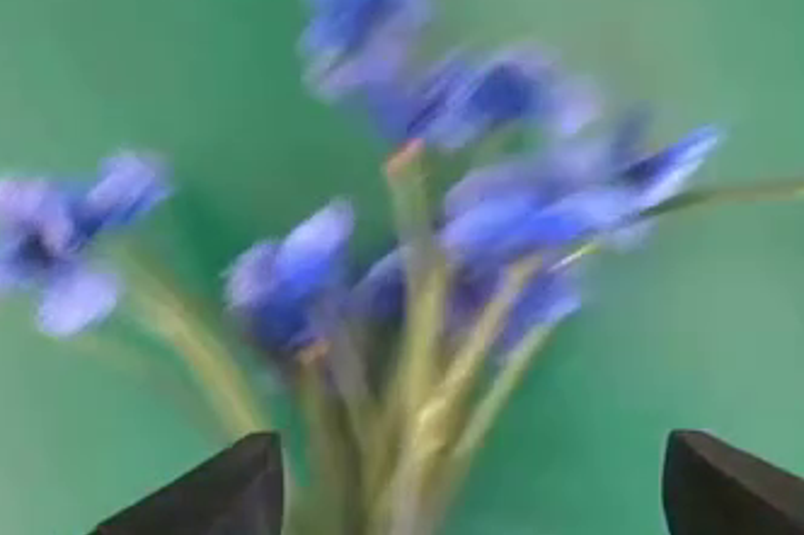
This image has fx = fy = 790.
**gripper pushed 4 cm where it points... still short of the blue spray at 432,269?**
yes

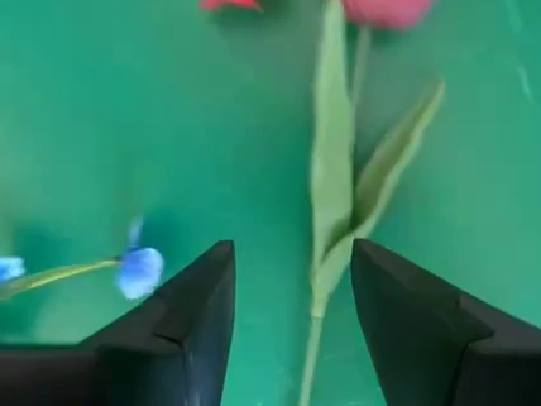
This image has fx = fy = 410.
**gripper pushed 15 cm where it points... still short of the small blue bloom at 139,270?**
no

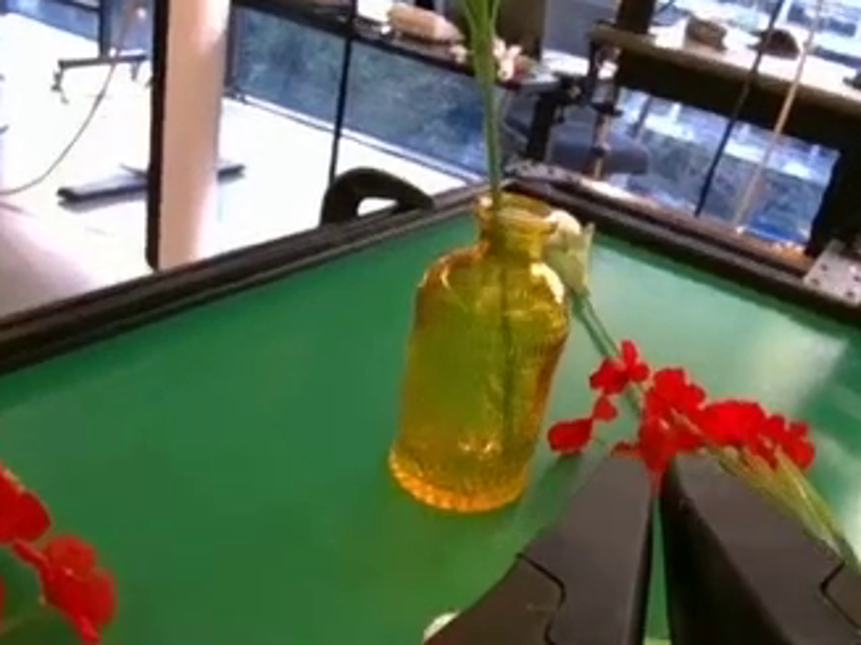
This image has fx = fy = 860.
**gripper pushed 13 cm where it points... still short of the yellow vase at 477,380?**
yes

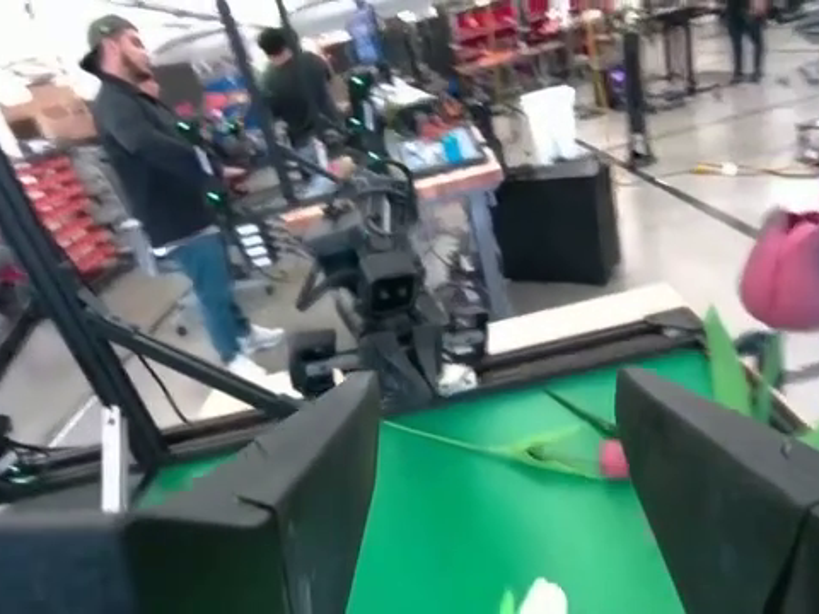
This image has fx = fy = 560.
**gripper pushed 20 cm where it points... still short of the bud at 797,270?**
no

